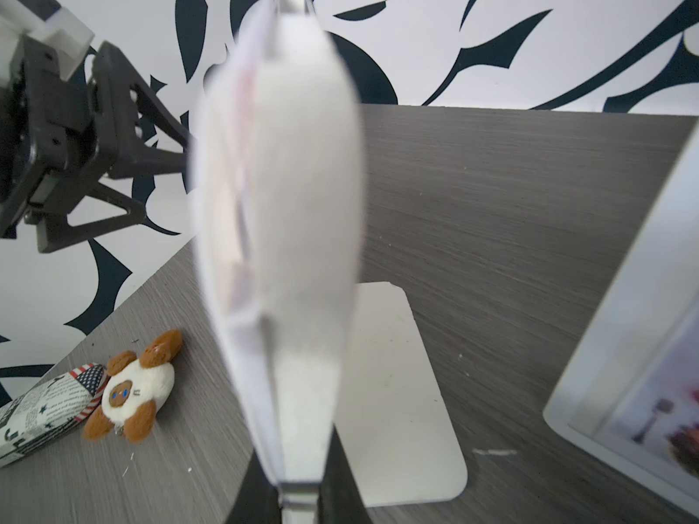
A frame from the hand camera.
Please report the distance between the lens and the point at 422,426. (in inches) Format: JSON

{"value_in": 7.5}

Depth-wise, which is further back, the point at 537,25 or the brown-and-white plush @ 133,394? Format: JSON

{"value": "point at 537,25"}

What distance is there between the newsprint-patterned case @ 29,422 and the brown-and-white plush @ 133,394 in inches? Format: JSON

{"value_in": 5.3}

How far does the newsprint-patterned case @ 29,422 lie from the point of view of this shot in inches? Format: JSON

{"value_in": 9.7}

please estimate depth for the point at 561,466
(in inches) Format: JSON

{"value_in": 6.9}

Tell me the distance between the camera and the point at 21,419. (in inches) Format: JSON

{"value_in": 9.8}

